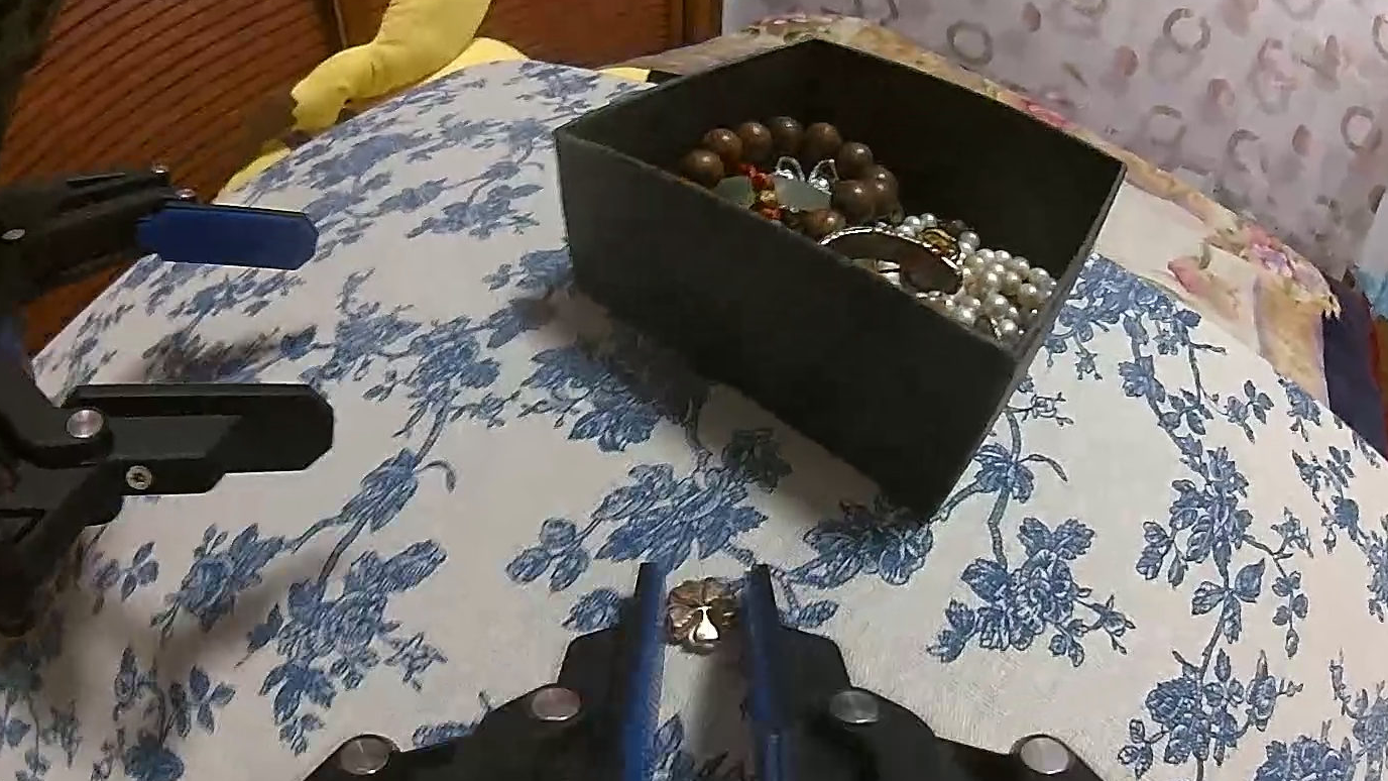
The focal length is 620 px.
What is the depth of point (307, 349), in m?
0.179
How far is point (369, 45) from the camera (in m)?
0.447
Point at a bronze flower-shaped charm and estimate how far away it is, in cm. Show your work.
Location: (697, 605)
Edges: (700, 580), (700, 652)
Apparent size = 652 - 580 = 72 px
Real size ≈ 1.5 cm
Depth = focal length × real size / apparent size = 620 × 1.5 / 72 = 12.9 cm
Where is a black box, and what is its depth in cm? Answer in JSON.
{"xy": [770, 314], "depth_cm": 13.6}
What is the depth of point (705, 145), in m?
0.190
